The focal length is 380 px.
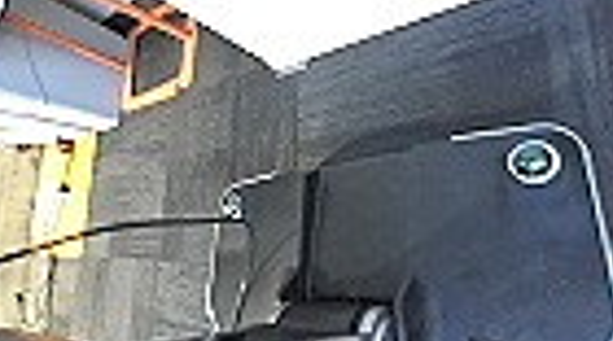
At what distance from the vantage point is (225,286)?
29.95 inches

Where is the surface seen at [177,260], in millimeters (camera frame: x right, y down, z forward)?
(-429, 298, 1236)

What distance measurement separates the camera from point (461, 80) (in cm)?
85.6

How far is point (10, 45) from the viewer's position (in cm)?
123.0

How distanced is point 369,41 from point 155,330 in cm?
111.6

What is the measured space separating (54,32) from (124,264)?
91.0cm

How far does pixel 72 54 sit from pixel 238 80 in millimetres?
714

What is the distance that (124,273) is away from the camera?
1.390 m

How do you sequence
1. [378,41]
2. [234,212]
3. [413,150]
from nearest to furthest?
[413,150]
[234,212]
[378,41]

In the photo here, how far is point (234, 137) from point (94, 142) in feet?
3.094

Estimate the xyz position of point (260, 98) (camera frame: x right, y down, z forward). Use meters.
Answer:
(-0.147, -0.228, 1.199)

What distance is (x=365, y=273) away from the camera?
0.628 meters

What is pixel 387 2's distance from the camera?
36.15 inches

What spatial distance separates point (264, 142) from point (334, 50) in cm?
33.3

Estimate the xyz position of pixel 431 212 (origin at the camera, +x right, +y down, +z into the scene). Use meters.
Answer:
(0.180, 0.060, 0.572)

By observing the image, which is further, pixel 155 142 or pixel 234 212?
pixel 155 142

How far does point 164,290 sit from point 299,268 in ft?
2.527

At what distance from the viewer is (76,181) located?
5.693 feet

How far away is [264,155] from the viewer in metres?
1.146

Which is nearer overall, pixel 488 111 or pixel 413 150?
pixel 413 150

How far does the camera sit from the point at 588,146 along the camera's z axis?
714 mm

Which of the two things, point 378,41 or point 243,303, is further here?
point 378,41

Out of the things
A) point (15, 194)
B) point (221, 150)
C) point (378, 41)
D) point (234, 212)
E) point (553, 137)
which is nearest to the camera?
point (553, 137)
